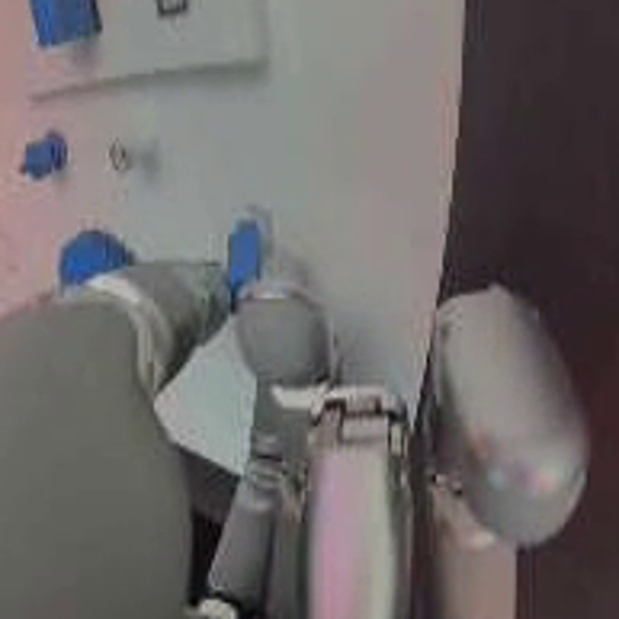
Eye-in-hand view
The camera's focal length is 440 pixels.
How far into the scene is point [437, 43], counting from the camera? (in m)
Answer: roughly 0.102 m
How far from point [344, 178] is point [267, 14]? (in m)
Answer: roughly 0.043 m
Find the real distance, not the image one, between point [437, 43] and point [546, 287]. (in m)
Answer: roughly 0.060 m
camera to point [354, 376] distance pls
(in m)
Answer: roughly 0.161 m
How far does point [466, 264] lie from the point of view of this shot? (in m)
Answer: roughly 0.126 m
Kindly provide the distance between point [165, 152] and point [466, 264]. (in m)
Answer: roughly 0.106 m
